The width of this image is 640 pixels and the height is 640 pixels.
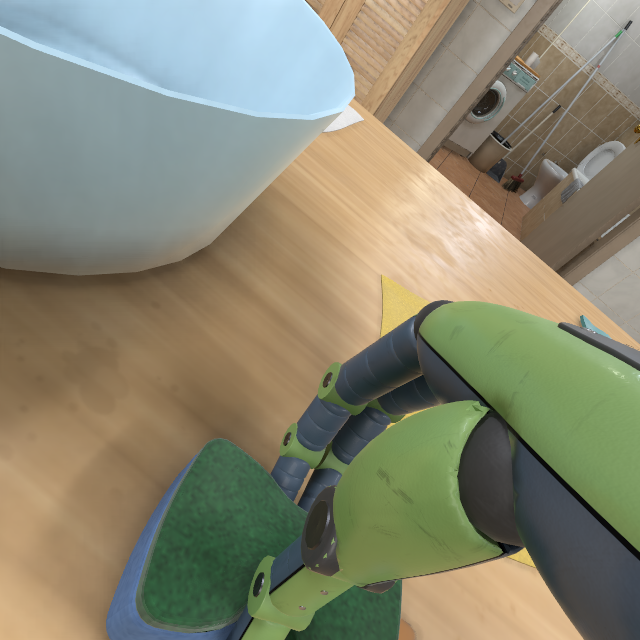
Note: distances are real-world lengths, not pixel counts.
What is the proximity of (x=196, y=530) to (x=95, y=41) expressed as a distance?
0.367 meters

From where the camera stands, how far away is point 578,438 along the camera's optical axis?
0.062 meters

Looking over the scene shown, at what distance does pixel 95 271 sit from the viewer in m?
0.216

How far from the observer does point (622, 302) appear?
2354 millimetres

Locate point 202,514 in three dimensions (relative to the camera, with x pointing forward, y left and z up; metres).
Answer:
(0.154, 0.040, -0.066)

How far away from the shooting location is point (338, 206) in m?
0.419

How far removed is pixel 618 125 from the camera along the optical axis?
4.409 meters

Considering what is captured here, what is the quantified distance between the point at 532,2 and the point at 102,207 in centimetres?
237.8

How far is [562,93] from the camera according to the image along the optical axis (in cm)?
414.3

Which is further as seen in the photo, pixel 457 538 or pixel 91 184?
pixel 91 184

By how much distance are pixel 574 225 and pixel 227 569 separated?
301.1cm

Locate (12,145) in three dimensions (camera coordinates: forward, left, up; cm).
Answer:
(14.0, 9.4, 5.3)

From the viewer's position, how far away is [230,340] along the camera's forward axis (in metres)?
0.252

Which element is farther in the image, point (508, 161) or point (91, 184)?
point (508, 161)

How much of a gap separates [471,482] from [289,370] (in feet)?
0.626

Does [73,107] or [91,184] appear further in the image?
[91,184]

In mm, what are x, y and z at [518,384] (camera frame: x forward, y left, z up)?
(77, -34, -11)

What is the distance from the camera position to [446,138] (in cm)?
234.5

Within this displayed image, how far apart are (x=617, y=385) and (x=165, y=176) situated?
0.157 m

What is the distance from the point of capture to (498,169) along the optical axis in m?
4.584

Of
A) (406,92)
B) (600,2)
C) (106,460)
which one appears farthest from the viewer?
(600,2)

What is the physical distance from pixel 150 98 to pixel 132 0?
0.277 metres

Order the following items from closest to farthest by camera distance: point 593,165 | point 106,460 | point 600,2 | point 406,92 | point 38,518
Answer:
point 38,518
point 106,460
point 406,92
point 600,2
point 593,165
